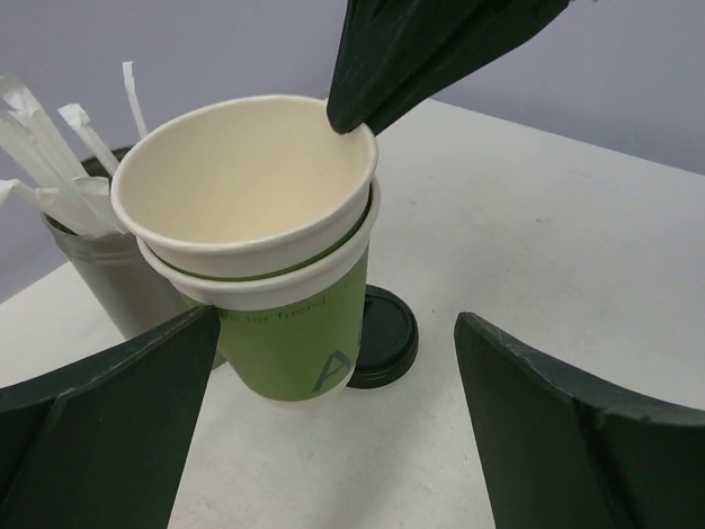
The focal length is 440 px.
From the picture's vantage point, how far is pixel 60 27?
1.329ft

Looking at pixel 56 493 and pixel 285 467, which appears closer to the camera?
pixel 56 493

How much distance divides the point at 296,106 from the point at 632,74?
21.39 inches

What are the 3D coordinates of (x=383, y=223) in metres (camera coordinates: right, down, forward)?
(0.034, -0.045, 0.485)

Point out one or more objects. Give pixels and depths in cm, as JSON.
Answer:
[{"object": "inner cup", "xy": [244, 175], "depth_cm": 18.5}, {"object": "outer cup", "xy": [301, 333], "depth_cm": 16.0}, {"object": "black lid", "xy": [387, 333], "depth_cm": 35.5}]

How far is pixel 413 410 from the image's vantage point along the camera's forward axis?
334mm

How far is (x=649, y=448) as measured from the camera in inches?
2.06

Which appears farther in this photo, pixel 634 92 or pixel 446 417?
pixel 634 92

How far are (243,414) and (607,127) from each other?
0.578 metres

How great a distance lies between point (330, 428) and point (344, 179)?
22.0cm

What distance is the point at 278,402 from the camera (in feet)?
0.673

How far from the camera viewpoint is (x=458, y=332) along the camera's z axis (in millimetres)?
147

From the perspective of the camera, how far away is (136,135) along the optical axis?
512 mm

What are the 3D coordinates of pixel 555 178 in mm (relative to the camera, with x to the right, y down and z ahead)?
(242, -103, 528)

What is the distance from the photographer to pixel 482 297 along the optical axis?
407 millimetres

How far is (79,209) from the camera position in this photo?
0.245 meters

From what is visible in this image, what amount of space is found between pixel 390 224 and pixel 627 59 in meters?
0.359

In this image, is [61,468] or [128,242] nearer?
[61,468]
